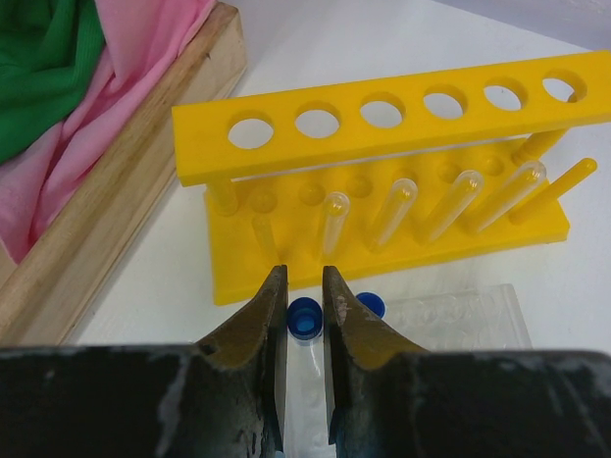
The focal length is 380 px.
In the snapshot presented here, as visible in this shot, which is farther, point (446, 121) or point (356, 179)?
point (356, 179)

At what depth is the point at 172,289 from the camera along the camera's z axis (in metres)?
0.238

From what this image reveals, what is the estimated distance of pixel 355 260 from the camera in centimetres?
23.4

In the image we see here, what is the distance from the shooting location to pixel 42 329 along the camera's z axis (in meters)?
0.199

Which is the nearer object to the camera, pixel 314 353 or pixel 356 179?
pixel 314 353

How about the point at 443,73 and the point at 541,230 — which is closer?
the point at 443,73

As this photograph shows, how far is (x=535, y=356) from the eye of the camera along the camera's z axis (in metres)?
0.034

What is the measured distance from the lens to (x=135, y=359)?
34 millimetres

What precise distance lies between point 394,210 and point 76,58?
207 mm

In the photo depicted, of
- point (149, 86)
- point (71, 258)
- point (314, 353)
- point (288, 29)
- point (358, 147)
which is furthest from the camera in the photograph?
point (288, 29)

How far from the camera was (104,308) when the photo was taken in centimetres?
23.3

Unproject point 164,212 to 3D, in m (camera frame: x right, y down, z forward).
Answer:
(-0.094, -0.011, 0.257)

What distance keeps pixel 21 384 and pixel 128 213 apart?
21.5cm

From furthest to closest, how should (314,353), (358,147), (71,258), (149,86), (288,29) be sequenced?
(288,29) > (149,86) > (314,353) > (71,258) > (358,147)

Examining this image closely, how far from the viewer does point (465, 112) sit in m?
0.183

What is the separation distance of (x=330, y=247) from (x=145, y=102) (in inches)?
5.48

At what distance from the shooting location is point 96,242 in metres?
0.212

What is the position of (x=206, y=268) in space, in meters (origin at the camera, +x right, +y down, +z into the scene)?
(-0.063, 0.025, 0.243)

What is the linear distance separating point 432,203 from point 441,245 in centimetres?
2.9

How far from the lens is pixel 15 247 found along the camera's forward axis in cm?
21.2

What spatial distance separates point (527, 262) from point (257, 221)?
0.616 ft

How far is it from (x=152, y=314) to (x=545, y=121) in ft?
0.782

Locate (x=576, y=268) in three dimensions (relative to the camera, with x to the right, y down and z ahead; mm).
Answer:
(180, 26, 248)
